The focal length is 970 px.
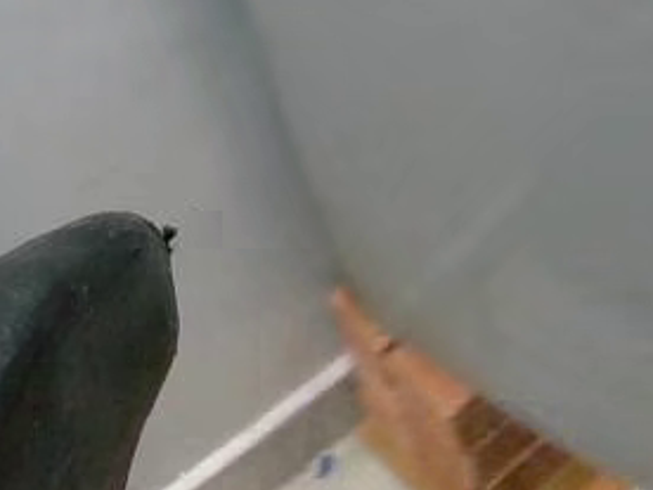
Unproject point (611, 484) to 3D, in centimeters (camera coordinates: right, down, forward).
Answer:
(20.8, 17.4, 69.0)

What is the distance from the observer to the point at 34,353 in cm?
7.1

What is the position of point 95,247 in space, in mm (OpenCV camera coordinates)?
(-20, 0, 87)

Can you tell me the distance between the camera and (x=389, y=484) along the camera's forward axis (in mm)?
955

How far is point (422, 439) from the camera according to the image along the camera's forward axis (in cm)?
86.2

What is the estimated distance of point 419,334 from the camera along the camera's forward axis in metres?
0.798

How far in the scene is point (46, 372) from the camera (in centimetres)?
7.3

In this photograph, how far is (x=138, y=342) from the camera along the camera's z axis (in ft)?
0.308

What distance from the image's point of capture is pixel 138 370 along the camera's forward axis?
9.5 cm

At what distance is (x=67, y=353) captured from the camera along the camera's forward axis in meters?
0.077

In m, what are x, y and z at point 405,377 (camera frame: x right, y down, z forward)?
(0.070, 0.116, 0.843)

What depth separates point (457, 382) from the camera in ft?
2.610
